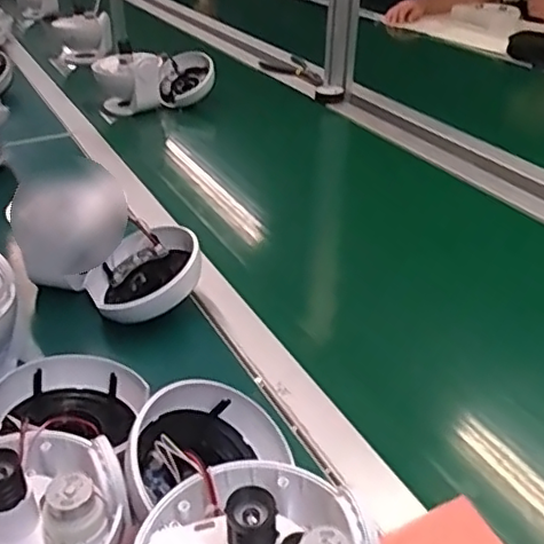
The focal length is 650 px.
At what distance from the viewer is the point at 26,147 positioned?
0.958 meters

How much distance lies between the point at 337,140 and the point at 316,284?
336mm

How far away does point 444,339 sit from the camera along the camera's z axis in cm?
148.7

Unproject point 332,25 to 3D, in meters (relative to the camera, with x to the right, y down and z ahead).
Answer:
(0.105, -0.425, 1.118)

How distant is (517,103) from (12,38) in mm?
1451

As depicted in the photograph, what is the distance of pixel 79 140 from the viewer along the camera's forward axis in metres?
1.002

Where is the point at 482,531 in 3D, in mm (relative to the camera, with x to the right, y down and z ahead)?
(134, 165, 424)

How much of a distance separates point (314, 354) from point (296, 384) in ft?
3.196

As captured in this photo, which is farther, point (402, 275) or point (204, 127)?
point (402, 275)

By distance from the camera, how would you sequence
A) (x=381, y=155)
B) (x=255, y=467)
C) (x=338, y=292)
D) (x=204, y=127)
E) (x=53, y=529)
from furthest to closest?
(x=338, y=292)
(x=381, y=155)
(x=204, y=127)
(x=255, y=467)
(x=53, y=529)

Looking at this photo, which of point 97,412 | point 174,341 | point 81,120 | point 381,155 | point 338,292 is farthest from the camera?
point 338,292

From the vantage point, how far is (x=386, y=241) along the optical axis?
56.64 inches

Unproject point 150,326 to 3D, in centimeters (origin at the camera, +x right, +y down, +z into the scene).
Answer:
(-11.4, 5.2, 61.5)

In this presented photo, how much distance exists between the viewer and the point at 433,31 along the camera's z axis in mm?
1620

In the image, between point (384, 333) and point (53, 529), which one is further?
point (384, 333)

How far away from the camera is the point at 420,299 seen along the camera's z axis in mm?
1490

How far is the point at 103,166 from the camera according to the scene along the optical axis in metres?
1.033

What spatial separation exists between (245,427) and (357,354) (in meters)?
1.105

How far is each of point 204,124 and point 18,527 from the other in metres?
0.890

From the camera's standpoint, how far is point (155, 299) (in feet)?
1.914

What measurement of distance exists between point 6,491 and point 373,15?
1.590 metres

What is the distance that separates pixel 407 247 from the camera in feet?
4.721
